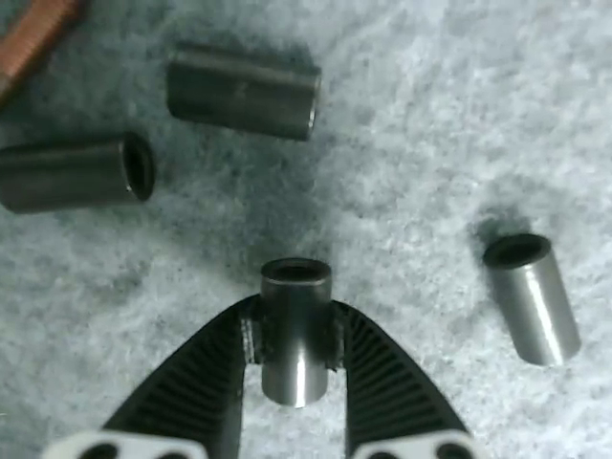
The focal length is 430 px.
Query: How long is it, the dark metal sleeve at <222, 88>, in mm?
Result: 34 millimeters
